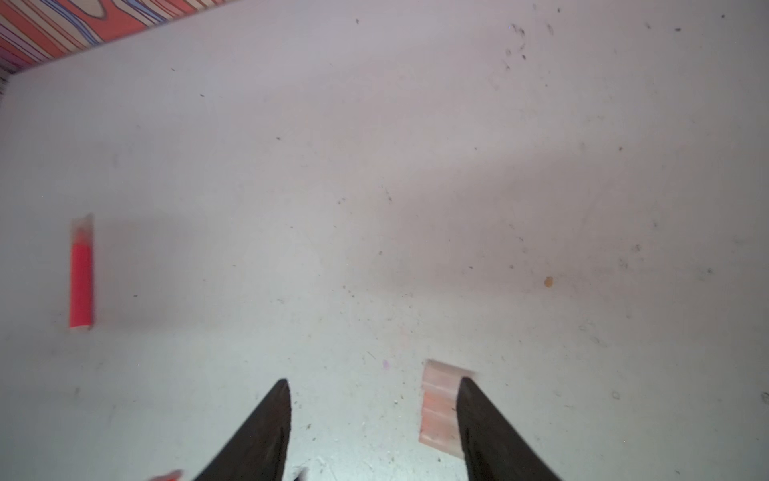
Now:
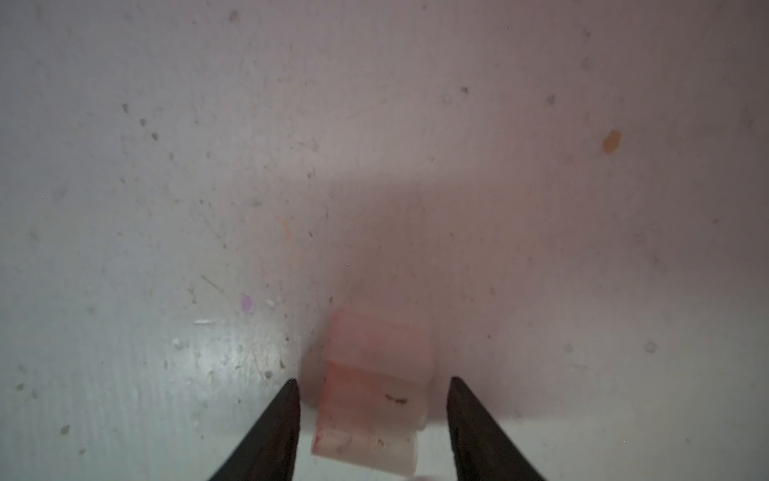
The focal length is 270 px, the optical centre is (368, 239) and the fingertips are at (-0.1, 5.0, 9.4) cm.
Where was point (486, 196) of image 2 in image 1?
[490, 311]
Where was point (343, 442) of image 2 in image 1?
[434, 436]
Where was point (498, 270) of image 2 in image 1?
[504, 347]
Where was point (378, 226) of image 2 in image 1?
[441, 327]
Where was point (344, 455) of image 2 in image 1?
[434, 443]
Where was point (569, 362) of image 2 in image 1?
[561, 403]
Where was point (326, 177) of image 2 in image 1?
[416, 307]
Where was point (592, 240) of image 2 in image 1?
[553, 330]
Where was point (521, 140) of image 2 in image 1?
[501, 285]
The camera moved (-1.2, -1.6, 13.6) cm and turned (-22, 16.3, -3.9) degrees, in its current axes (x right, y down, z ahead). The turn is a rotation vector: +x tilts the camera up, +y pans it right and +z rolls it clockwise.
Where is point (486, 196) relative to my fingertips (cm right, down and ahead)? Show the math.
Match in image 1: (490, 311)
Lens distortion: small
With the camera's turn undone = (490, 311) rotated by (22, -16.3, 3.9) degrees = (402, 208)
Disparity in x = 402 - 486 = -84 px
Pixels from centre = 402 - 368 = 34 px
Depth = (focal length * move right - pixels from centre * move ahead) / disparity = (270 * (-1.2) - 34 * 13.6) / (-84) = (-324 - 462.4) / (-84) = -786.4 / (-84) = 9.4 cm
Right of the camera = (x - centre x) * depth / focal length = (486 - 368) * 9.4 / 270 = 4.1 cm
Down from the camera = (y - centre y) * depth / focal length = (196 - 239) * 9.4 / 270 = -1.5 cm
From the fingertips = (right, down, depth) - fingertips = (4.1, -1.5, 9.4) - (-0.1, 5.0, 9.4) = (4.2, -6.5, 0.0) cm
Between the fingers? no
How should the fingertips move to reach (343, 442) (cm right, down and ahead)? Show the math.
Match in image 1: (434, 436)
Lens distortion: small
With the camera's turn undone = (434, 436) rotated by (22, -16.3, 3.9) degrees = (343, 305)
Disparity in y = 305 - 442 = -137 px
Pixels from centre = 305 - 239 = 66 px
Depth = (focal length * move down - pixels from centre * move ahead) / disparity = (270 * (-1.6) - 66 * 13.6) / (-137) = (-432 - 897.6) / (-137) = -1329.6 / (-137) = 9.7 cm
Right of the camera ~ -0.9 cm
Down from the camera ~ 6.9 cm
From the fingertips = (right, down, depth) - fingertips = (-0.9, 6.9, 9.7) - (-0.1, 5.0, 9.4) = (-0.8, 1.9, 0.3) cm
Between the fingers? maybe
